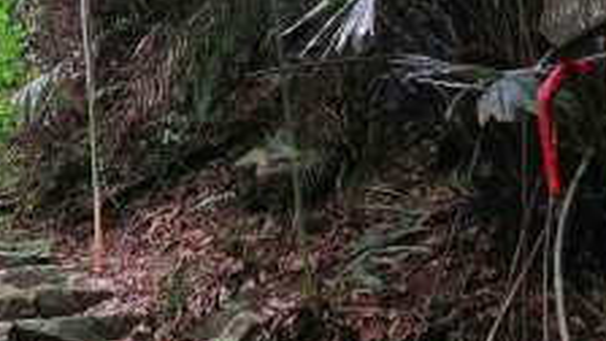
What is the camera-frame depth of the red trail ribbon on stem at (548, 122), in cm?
280.5
